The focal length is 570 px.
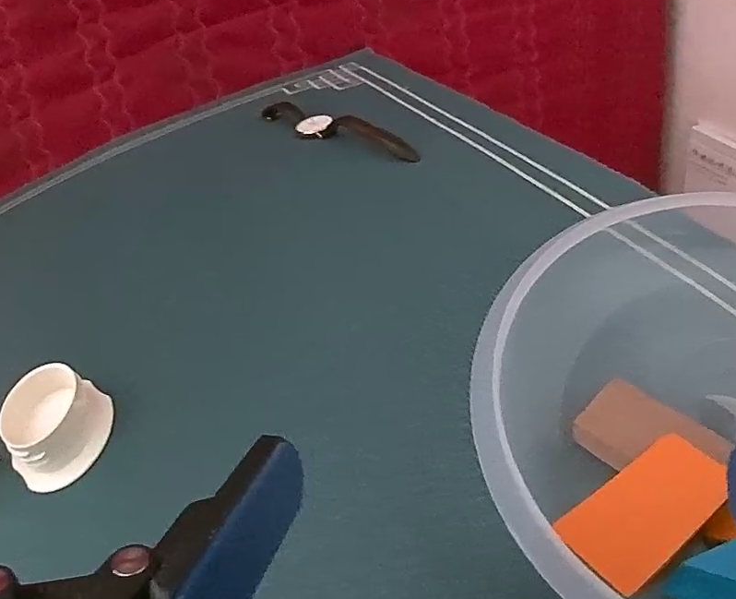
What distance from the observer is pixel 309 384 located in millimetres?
243

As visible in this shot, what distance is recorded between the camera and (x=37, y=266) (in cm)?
37.8

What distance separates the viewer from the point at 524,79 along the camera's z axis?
0.687 meters

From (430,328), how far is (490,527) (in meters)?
0.101

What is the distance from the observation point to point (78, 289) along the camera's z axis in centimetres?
34.1

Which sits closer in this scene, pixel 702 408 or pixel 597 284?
pixel 702 408

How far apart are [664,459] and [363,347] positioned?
0.139m

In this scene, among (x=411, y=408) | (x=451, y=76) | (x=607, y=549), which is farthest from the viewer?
(x=451, y=76)

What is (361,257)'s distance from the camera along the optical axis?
11.99 inches

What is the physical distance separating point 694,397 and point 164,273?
0.955ft

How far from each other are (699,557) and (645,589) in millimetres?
17

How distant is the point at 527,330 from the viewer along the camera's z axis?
0.203 metres

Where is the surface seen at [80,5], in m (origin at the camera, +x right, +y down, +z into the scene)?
(-0.306, -0.275, 0.463)

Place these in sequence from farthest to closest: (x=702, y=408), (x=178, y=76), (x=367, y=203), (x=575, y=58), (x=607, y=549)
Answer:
1. (x=575, y=58)
2. (x=178, y=76)
3. (x=367, y=203)
4. (x=702, y=408)
5. (x=607, y=549)

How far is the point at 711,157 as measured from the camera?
774mm

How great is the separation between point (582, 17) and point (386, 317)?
622 millimetres

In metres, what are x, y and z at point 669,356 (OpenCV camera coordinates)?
(0.123, 0.025, 0.211)

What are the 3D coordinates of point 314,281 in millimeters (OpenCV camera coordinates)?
(-28, -9, 297)

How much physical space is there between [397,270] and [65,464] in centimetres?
19.1

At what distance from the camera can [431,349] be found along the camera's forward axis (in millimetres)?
245

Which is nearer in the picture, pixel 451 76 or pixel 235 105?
pixel 235 105

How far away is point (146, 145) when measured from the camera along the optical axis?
1.640 feet
